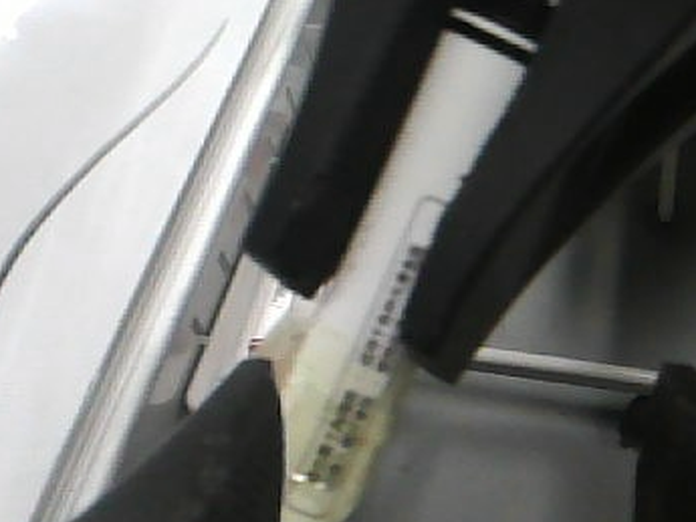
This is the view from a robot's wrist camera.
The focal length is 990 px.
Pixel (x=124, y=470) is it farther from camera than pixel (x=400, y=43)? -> yep
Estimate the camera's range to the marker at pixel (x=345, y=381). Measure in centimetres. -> 11.2
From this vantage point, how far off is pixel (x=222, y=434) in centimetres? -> 9.5
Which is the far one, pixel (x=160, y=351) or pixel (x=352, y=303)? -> pixel (x=160, y=351)
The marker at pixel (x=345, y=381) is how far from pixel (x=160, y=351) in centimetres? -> 26.6
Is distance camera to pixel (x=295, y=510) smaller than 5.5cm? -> nope
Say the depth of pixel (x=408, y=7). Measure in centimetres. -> 10.7
